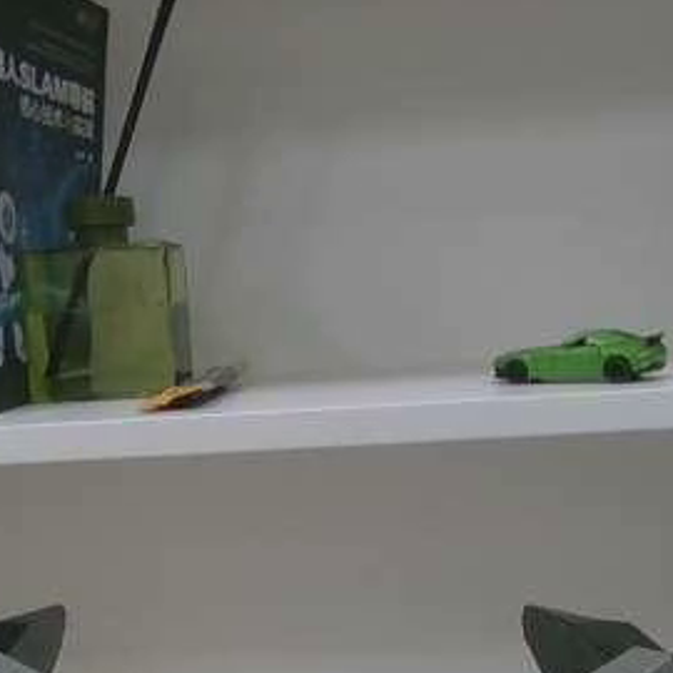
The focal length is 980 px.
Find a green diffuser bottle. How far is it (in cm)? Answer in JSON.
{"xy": [105, 297], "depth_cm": 56.5}
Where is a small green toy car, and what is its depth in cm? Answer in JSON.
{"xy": [599, 355], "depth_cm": 46.7}
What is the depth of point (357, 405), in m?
0.45
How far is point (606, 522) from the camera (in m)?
0.67
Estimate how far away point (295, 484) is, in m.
0.69
